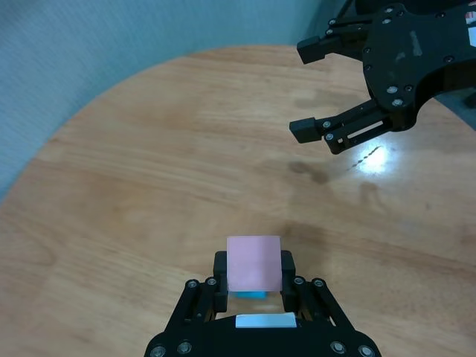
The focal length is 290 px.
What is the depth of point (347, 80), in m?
0.35
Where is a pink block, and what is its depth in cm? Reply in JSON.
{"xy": [253, 259], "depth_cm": 16.3}
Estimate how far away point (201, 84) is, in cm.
38.5
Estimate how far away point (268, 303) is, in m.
0.27
